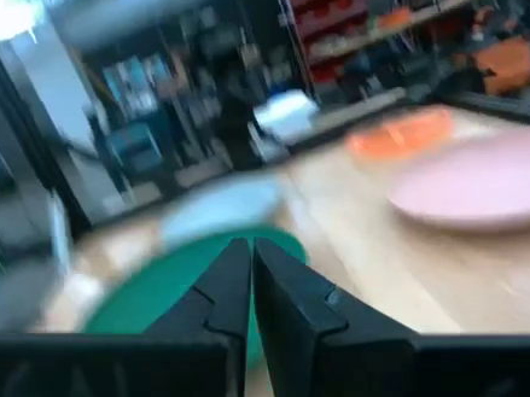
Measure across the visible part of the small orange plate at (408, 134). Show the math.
Physical size ≈ 15.6 cm
Edge pixels: (353, 154), (451, 119)
Size in pixels = √((451 - 353)² + (154 - 119)²) = 104 px
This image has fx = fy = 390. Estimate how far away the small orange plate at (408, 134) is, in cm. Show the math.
Depth = focal length · physical size / size in pixels = 390 · 15.6 / 104 = 58.5 cm
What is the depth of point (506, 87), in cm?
266.3
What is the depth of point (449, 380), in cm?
3.6
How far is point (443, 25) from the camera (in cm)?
295.5
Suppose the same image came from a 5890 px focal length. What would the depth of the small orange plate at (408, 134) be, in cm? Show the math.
Depth = focal length · physical size / size in pixels = 5890 · 15.6 / 104 = 883.5 cm
